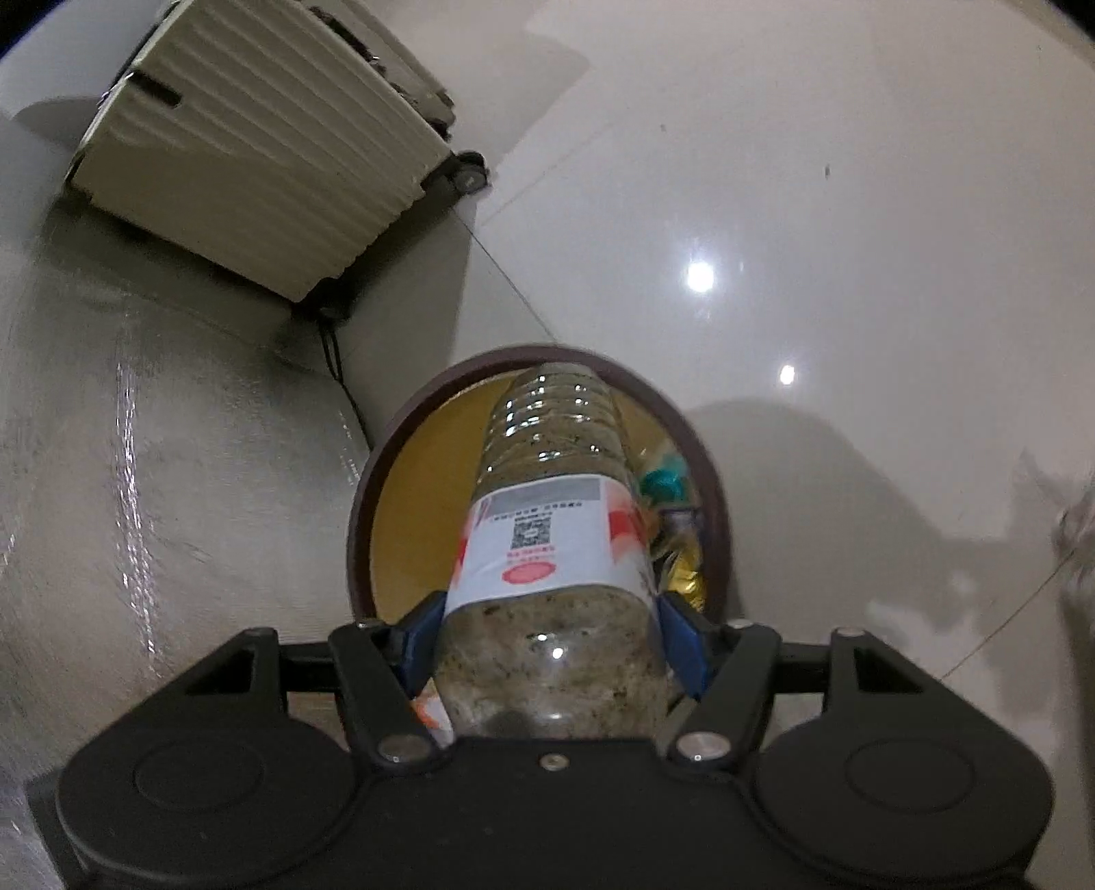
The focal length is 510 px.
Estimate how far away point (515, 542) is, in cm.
12.2
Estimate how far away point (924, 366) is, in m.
0.410
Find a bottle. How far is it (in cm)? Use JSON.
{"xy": [549, 641], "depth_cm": 10.2}
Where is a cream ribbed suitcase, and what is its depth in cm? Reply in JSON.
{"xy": [252, 137], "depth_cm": 43.1}
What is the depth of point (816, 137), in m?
0.481
